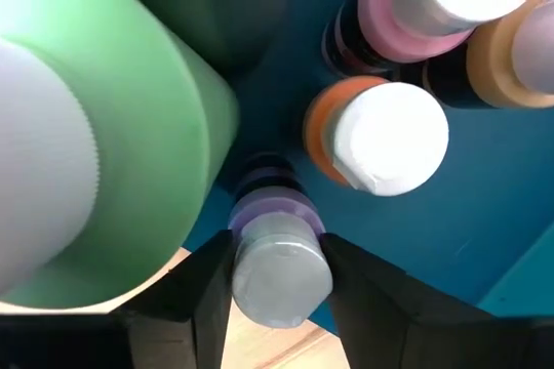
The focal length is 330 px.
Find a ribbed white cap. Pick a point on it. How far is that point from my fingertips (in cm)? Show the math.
Where the fingertips would meet: at (277, 245), depth ≈ 11.0 cm
Ribbed white cap: at (281, 275), depth ≈ 8.6 cm
Forward = object depth - fingertip depth = 8.6 - 11.0 = -2.4 cm
Right of the fingertips ≈ -0.1 cm
Down from the fingertips ≈ 0.4 cm
Total distance = sqrt(forward^2 + right^2 + down^2) = sqrt((-2.4)^2 + (-0.1)^2 + 0.4^2) = 2.4 cm
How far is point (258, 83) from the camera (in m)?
0.170
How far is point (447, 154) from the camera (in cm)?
17.7
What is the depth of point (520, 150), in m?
0.176
